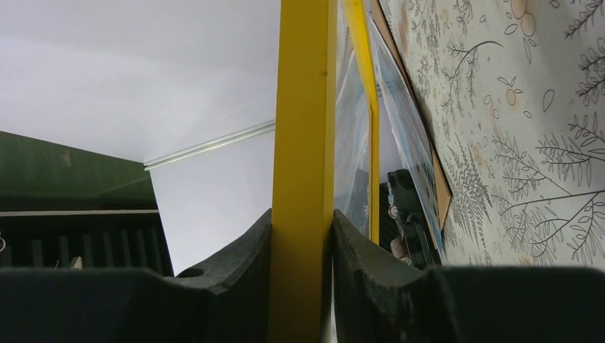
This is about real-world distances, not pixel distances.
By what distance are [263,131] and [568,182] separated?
103.0 centimetres

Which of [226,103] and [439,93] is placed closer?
[439,93]

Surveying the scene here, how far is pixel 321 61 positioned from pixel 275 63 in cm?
64.6

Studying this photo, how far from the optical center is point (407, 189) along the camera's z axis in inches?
26.78

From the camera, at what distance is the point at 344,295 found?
83mm

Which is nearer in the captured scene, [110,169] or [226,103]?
[226,103]

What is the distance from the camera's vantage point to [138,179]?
2.170 metres

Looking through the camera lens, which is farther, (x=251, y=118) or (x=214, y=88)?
(x=251, y=118)

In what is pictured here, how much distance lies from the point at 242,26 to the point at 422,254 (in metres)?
0.573

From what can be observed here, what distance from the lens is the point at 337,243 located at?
10.5 cm

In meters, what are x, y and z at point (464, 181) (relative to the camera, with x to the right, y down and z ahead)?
(0.138, 0.006, 0.265)

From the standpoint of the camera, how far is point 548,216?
0.138 metres

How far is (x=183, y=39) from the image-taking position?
0.561 m

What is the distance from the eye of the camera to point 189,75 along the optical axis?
684 millimetres

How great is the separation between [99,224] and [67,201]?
309 millimetres

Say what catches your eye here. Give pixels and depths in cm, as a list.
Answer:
- yellow bar (307, 107): 11.4 cm

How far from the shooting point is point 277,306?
106 mm

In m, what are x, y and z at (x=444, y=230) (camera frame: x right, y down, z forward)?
(0.199, 0.079, 0.440)
